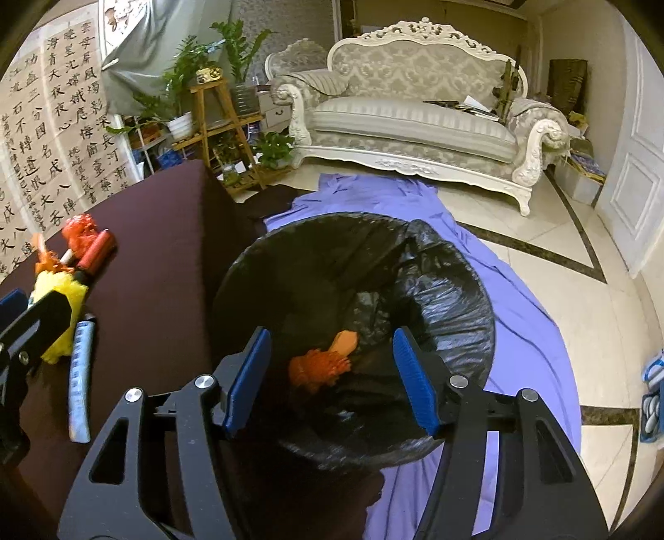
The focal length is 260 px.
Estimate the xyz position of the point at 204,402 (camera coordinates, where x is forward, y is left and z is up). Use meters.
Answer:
(0.062, 0.038, -0.040)

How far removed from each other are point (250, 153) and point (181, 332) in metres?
1.49

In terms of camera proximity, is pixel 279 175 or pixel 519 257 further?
pixel 279 175

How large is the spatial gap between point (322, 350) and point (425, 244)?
7.68 inches

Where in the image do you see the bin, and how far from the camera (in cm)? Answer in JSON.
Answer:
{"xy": [457, 291], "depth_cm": 24.6}

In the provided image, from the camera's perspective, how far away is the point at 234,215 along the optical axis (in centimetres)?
38.3

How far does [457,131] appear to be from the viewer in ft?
3.64

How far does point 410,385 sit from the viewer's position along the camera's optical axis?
0.09 metres

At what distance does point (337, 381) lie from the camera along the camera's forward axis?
0.962 feet

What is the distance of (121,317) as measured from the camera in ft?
0.45

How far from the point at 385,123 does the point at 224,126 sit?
89.8cm

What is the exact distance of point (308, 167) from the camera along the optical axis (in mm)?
1722

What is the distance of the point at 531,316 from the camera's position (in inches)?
30.17

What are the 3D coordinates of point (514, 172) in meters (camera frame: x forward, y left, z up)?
(1.115, -1.034, 0.553)

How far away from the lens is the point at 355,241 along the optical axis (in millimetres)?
329

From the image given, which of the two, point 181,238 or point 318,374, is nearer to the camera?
point 181,238

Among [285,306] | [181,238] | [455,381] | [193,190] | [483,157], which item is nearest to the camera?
[455,381]

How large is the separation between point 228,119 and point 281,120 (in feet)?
4.53
